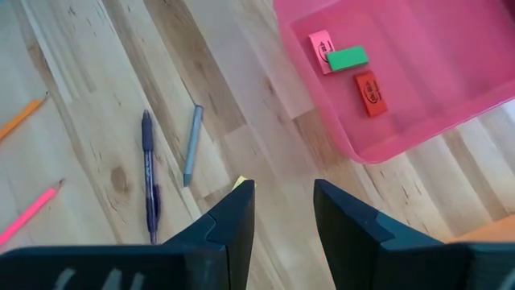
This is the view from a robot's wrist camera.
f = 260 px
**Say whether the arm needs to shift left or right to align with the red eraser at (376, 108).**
right

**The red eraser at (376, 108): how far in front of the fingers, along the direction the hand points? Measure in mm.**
179 mm

